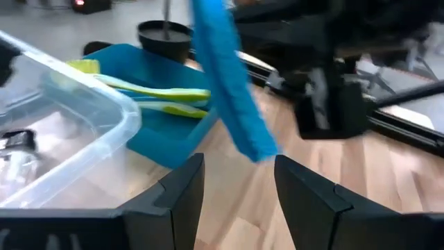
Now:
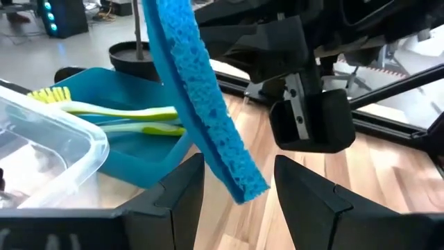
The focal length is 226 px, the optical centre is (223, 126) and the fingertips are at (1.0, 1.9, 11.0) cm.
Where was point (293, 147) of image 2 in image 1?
[312, 136]
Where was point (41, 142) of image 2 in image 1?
[76, 109]
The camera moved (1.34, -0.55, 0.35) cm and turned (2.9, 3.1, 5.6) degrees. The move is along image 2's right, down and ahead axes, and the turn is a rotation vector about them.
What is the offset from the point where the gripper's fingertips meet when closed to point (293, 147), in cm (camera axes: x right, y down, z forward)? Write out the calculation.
In image 1: (312, 136)
Lens distortion: small
With the camera's turn undone = (312, 136) rotated by (-2.9, -3.1, -5.6) degrees = (299, 139)
Parallax in y = 139 - 147 = -8 px, too small to triangulate
Depth ≈ 17.3 cm
Right of the camera = (x - centre x) * depth / focal length = (293 - 223) * 17.3 / 226 = 5.4 cm
Down from the camera = (y - centre y) * depth / focal length = (147 - 126) * 17.3 / 226 = 1.6 cm
Offset = (right, down, depth) - fingertips = (5.4, 1.6, 17.3) - (1.0, 1.9, 11.0) = (4.4, -0.3, 6.3) cm
Would closing now pinch that exact spot? no
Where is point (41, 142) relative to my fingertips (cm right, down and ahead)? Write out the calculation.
In image 1: (76, 109)
Lens distortion: small
With the camera's turn undone = (76, 109) rotated by (-2.9, -3.1, -5.6) degrees = (58, 136)
Parallax in x = 58 - 41 = 17 px
Pixels from centre = 58 - 223 = -165 px
Depth = (focal length * move right - pixels from centre * move ahead) / parallax = (226 * 1.34 - (-165) * 0.35) / 17 = (302.84 - (-57.75)) / 17 = 360.59 / 17 = 21.2 cm
Right of the camera ≈ -17.4 cm
Down from the camera ≈ 1.5 cm
Offset = (right, down, depth) - fingertips = (-17.4, 1.5, 21.2) - (1.0, 1.9, 11.0) = (-18.4, -0.4, 10.2) cm
Would closing now pinch that exact spot? no
